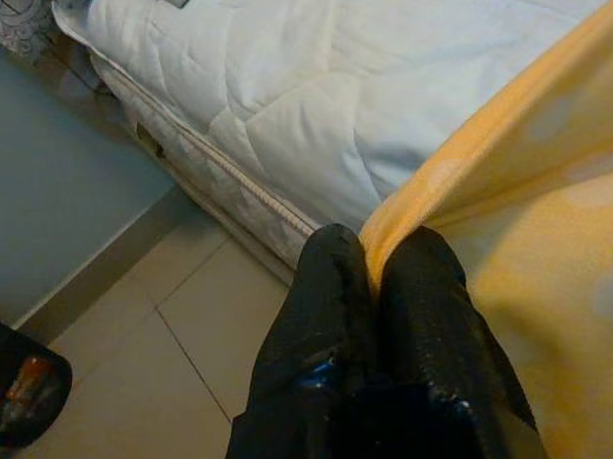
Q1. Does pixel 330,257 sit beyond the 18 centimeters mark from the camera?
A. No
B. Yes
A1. A.

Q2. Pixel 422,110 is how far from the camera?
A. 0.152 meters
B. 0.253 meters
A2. B.

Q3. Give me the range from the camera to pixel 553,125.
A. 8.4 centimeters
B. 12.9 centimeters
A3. A.

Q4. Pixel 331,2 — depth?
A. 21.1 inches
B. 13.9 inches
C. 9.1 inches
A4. B.

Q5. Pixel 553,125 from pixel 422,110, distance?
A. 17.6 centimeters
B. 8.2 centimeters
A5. A.

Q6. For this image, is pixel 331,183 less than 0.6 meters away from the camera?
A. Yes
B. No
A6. A.

